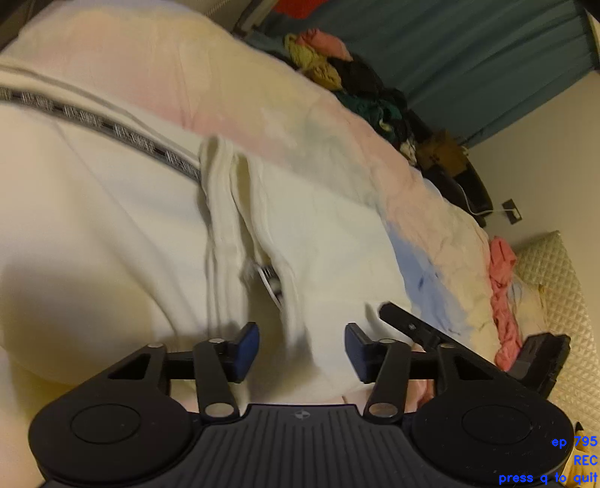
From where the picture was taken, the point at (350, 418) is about 58 mm away.
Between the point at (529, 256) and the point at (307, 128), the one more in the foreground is the point at (307, 128).
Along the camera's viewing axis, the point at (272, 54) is 1014 mm out.
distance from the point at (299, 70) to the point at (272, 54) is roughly 153 mm
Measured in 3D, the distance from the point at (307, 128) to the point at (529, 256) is 1537 mm.
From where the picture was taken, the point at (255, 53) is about 421 mm away.
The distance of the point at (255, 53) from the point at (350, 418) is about 575 mm.
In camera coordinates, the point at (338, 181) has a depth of 436 mm.
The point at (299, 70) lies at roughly 1054 mm from the camera.
